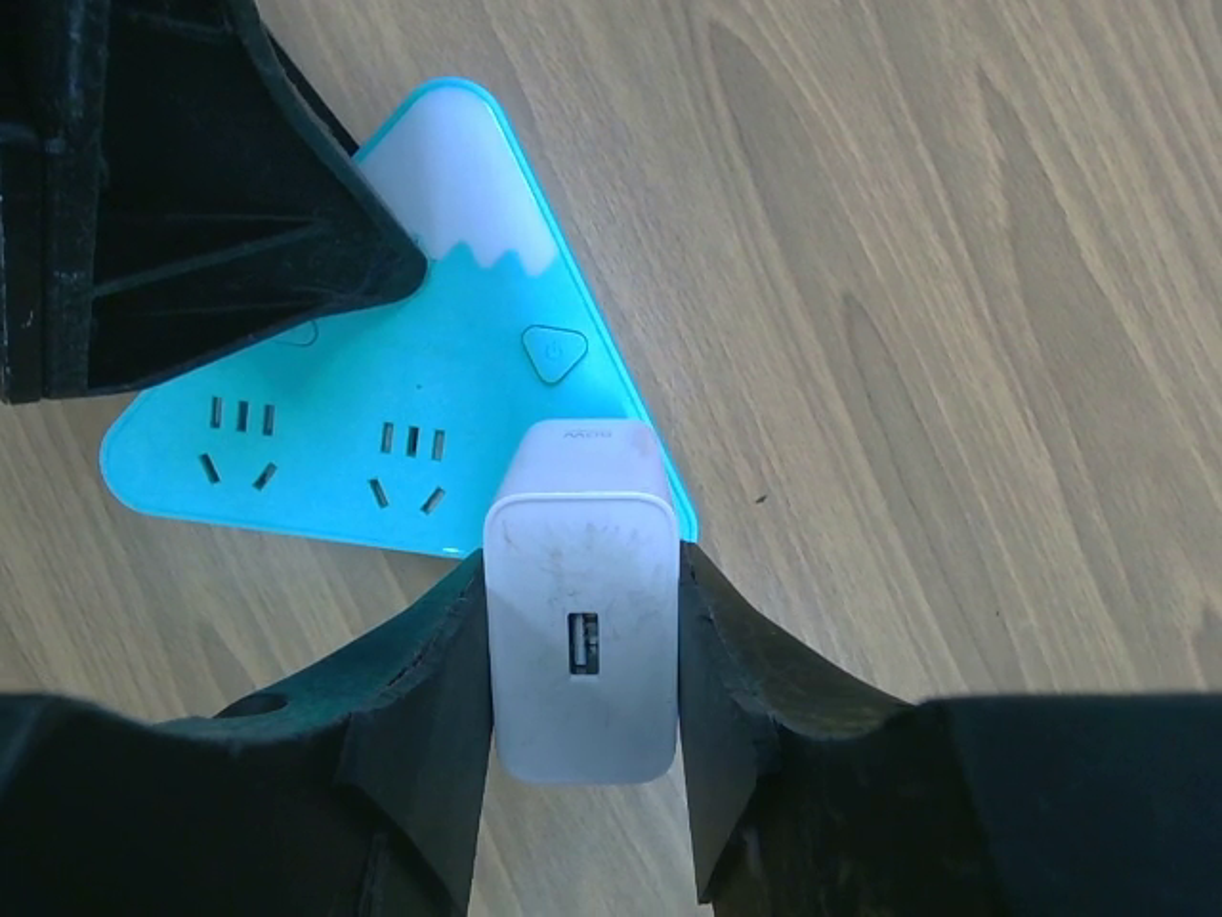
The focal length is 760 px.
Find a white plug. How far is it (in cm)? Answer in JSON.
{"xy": [579, 526], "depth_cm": 12.1}
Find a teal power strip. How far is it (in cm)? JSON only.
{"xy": [363, 428], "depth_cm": 18.7}
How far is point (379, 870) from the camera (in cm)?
6.9
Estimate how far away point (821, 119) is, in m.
0.237
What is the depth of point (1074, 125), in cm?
24.5
